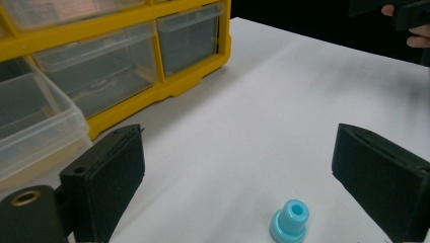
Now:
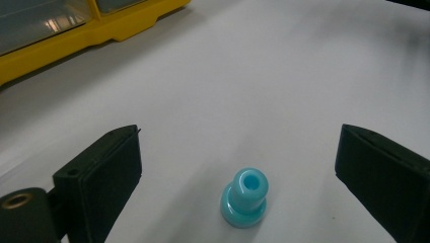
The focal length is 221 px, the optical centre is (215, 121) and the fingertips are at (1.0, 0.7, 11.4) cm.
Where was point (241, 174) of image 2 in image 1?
[289, 203]
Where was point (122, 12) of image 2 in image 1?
[179, 75]
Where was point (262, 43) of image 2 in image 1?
[286, 95]
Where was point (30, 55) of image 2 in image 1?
[117, 111]
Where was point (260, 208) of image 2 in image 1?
[301, 230]
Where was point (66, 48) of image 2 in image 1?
[139, 104]
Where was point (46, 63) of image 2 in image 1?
[124, 116]
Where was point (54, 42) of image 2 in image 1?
[133, 101]
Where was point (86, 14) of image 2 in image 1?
[153, 78]
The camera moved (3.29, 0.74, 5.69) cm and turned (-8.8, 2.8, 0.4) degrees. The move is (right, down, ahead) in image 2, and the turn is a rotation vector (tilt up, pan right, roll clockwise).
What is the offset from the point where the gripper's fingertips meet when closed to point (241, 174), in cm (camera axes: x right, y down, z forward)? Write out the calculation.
In image 1: (289, 203)
Lens distortion: small
With the camera's turn undone = (289, 203) rotated by (8.8, -2.8, -0.4) degrees = (275, 165)
Shift in x = 275 - 241 = 34 px
Pixels from centre = 275 - 215 = 60 px
Depth = (focal length * move right - pixels from centre * move ahead) / shift = (221 * 3.29 - 60 * 5.69) / 34 = (727.09 - 341.4) / 34 = 385.69 / 34 = 11.3 cm
Right of the camera = (x - centre x) * depth / focal length = (241 - 215) * 11.3 / 221 = 1.3 cm
Down from the camera = (y - centre y) * depth / focal length = (174 - 121) * 11.3 / 221 = 2.7 cm
From the fingertips = (right, down, depth) - fingertips = (1.3, 2.7, 11.3) - (1.0, 0.7, 11.4) = (0.3, 2.0, -0.1) cm
Between the fingers? no
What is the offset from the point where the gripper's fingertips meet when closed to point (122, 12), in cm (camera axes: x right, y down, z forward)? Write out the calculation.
In image 1: (179, 75)
Lens distortion: small
With the camera's turn undone = (179, 75) rotated by (8.8, -2.8, -0.4) degrees = (165, 38)
Shift in x = 165 - 122 = 43 px
Pixels from centre = 165 - 215 = -50 px
Depth = (focal length * move right - pixels from centre * move ahead) / shift = (221 * 3.29 - (-50) * 5.69) / 43 = (727.09 - (-284.5)) / 43 = 1011.59 / 43 = 23.5 cm
Right of the camera ~ -10.0 cm
Down from the camera ~ -11.7 cm
From the fingertips = (right, down, depth) - fingertips = (-10.0, -11.7, 23.5) - (1.0, 0.7, 11.4) = (-11.0, -12.4, 12.1) cm
Between the fingers? no
